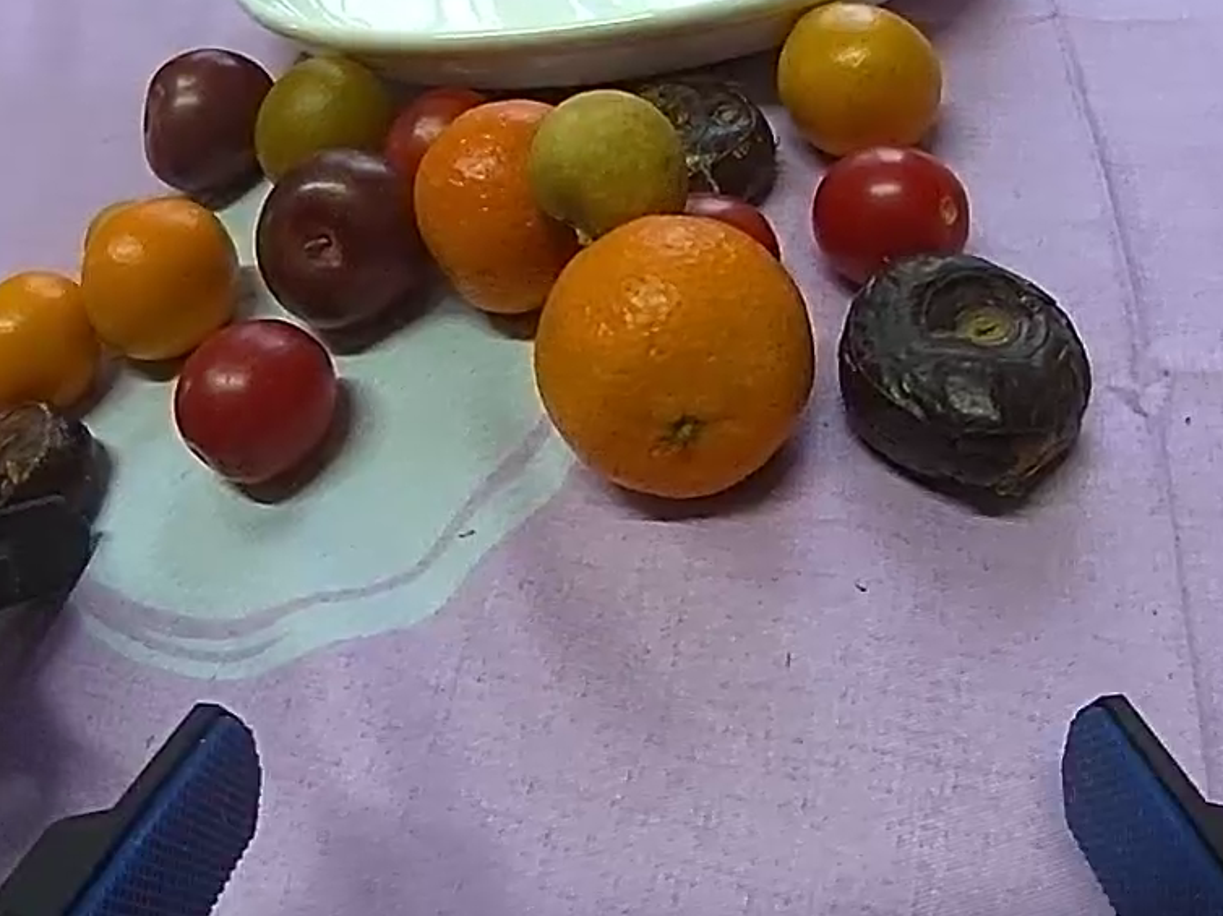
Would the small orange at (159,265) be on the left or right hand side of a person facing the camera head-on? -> Right
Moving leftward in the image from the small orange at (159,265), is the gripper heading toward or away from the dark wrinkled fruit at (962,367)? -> Away from
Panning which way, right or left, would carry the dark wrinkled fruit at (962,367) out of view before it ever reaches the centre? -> Left
